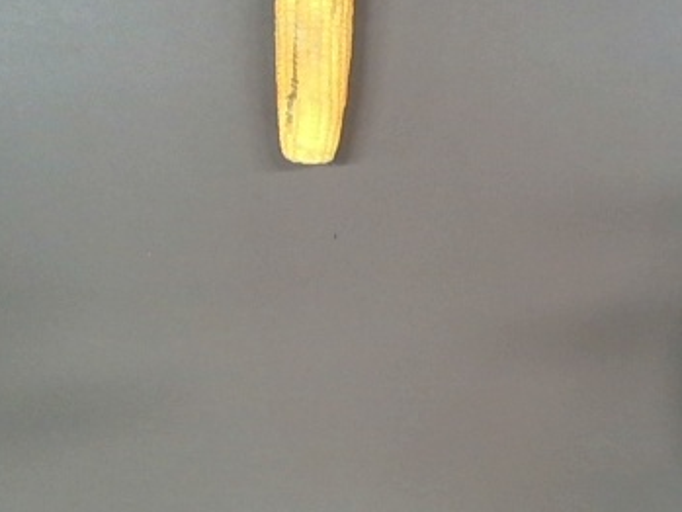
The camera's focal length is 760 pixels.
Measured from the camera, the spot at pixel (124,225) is 22.0 inches away.
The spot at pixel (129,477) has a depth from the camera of 24.0 inches.
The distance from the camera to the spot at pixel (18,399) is 23.5 inches.
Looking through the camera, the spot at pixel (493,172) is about 20.9 inches away.
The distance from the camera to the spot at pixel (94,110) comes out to 21.3 inches.
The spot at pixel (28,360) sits 23.2 inches from the camera.
